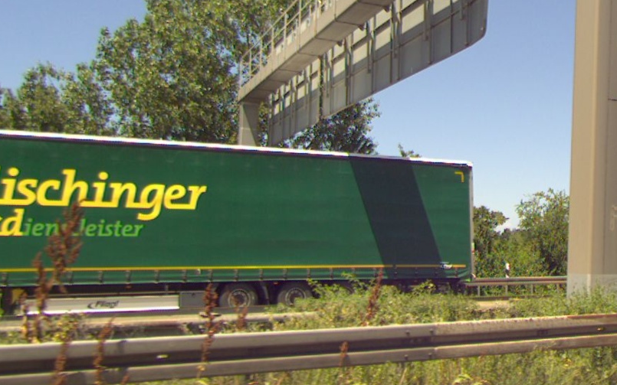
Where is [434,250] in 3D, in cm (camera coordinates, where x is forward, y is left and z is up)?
(2062, -346, -155)

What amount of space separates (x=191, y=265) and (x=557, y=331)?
12878 mm

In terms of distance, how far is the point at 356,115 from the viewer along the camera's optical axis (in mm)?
32433

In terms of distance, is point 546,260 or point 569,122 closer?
point 569,122

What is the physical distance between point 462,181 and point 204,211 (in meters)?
7.18

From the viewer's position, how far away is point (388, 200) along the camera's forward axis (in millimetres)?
20312

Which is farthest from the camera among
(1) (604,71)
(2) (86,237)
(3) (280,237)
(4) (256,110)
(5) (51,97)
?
(4) (256,110)

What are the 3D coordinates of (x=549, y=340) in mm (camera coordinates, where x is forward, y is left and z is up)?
(6613, -2187, -1300)

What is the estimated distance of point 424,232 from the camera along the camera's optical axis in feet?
67.6

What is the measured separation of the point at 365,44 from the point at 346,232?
15.4 feet

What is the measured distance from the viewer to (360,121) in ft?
107

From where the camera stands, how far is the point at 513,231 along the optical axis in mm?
21482

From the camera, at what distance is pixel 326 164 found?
65.1ft

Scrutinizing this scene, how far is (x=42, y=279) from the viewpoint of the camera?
219 inches

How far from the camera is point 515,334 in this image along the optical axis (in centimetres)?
653

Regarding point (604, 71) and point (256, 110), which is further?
point (256, 110)

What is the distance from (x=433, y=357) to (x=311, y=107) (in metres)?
16.3

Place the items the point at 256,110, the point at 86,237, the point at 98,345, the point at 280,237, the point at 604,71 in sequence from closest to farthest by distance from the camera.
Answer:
the point at 98,345, the point at 604,71, the point at 86,237, the point at 280,237, the point at 256,110

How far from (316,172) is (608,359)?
43.3 feet

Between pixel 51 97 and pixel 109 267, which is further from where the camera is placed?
pixel 51 97

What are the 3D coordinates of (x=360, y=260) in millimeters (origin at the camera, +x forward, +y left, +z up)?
(19957, -1384, -1728)

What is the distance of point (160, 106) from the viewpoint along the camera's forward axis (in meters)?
27.5

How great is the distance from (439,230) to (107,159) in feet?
28.2
